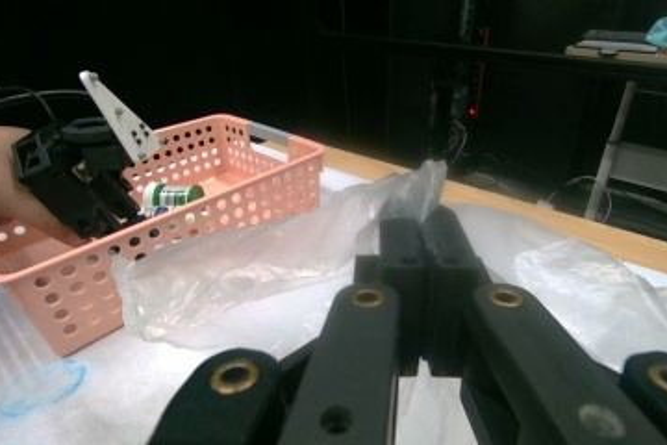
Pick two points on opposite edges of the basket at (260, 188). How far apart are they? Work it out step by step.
Real size ≈ 28.1 cm
Edges: (16, 299), (299, 137)
Size in the image = √((299 − 16)² + (299 − 137)²) = 326 px
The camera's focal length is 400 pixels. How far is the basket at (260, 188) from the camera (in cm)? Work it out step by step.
Depth = focal length × real size ÷ size in the image = 400 × 28.1 ÷ 326 = 34.5 cm
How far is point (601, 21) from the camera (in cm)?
155.9
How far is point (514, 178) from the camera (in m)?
1.958
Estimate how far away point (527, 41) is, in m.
1.789
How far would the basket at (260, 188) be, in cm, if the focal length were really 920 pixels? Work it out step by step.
Depth = focal length × real size ÷ size in the image = 920 × 28.1 ÷ 326 = 79.3 cm
